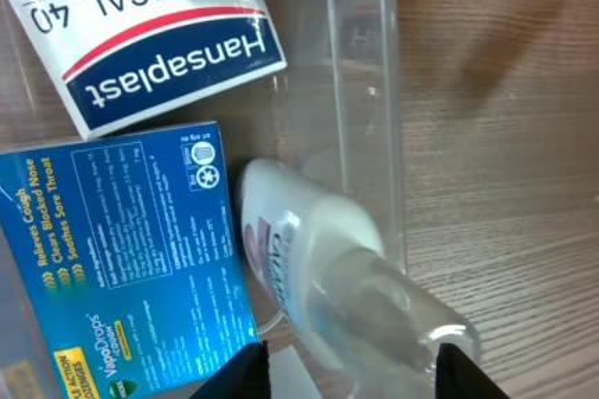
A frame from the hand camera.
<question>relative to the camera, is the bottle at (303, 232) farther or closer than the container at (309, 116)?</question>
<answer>Closer.</answer>
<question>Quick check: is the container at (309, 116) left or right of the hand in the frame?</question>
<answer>Left.</answer>
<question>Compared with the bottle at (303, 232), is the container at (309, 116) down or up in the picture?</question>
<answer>Up.</answer>
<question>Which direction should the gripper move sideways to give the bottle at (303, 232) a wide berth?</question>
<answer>Right.</answer>
